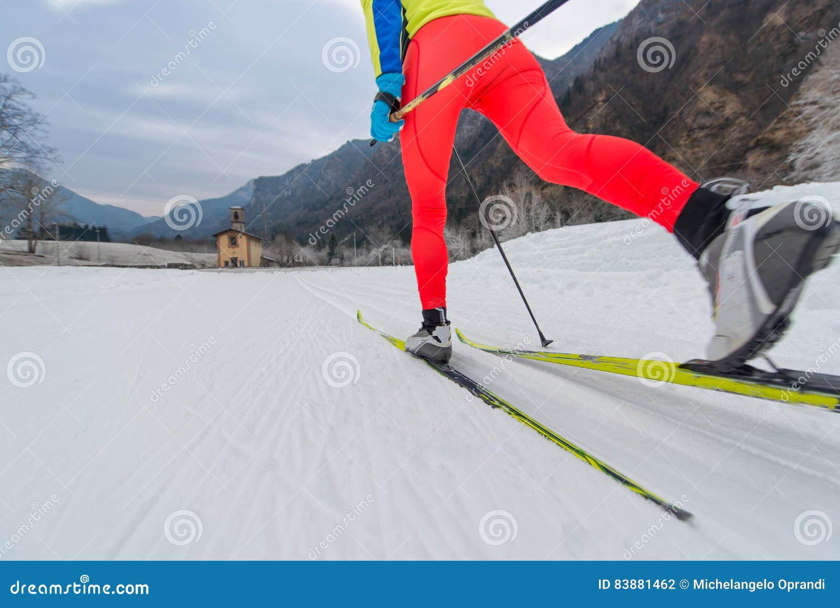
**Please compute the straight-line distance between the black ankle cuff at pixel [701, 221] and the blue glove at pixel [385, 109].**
Best guess: 31.0 in.

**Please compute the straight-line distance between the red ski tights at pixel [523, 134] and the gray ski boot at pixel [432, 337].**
Best guess: 22.2 in.

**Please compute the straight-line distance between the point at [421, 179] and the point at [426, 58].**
Best guess: 11.7 in.

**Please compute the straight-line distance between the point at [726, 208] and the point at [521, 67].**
Best guess: 23.5 in.

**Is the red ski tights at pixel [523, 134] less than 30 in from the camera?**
no

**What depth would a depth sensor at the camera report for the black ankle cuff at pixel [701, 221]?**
Its depth is about 27.6 in.

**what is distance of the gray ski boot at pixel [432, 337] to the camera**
It's roughly 43.9 in from the lens.

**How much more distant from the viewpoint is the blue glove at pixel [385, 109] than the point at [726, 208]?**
Close to 15.5 in.

